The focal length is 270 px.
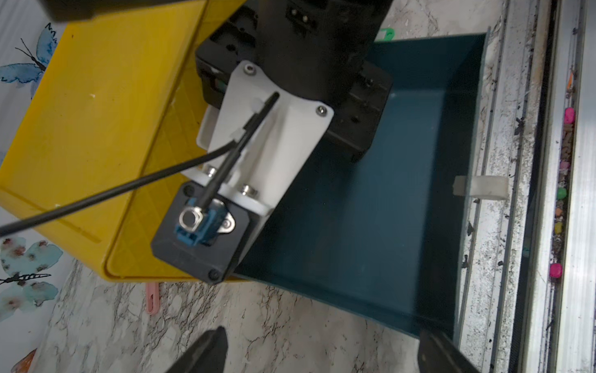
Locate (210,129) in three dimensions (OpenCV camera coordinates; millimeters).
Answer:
(-49, -30, 162)

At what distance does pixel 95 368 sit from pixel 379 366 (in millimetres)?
468

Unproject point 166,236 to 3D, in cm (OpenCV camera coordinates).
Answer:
(-5.3, 1.9, 11.8)

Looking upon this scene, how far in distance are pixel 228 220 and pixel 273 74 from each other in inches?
2.63

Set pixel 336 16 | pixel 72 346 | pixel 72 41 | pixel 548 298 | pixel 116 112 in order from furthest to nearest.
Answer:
pixel 72 346 > pixel 72 41 > pixel 548 298 > pixel 116 112 > pixel 336 16

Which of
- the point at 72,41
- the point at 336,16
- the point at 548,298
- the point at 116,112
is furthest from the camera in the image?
the point at 72,41

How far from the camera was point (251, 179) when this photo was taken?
0.134 meters

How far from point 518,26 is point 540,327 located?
0.280 meters

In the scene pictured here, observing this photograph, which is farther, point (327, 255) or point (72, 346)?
point (72, 346)

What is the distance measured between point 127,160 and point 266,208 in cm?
8.6

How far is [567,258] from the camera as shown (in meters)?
0.207

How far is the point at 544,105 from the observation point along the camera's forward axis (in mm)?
249

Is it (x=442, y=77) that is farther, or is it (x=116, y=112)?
(x=442, y=77)

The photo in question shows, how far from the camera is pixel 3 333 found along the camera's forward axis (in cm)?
54.8

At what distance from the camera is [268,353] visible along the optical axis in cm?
32.3

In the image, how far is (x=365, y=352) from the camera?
0.270 meters

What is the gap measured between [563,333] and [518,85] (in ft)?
0.706

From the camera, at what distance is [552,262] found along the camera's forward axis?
215 mm

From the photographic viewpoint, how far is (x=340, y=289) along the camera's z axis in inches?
9.11

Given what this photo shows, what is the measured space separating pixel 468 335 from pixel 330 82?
25.4 cm

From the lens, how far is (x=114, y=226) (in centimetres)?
14.4

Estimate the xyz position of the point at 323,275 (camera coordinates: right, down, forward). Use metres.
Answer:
(0.024, 0.073, 0.242)

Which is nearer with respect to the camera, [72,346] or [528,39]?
[528,39]
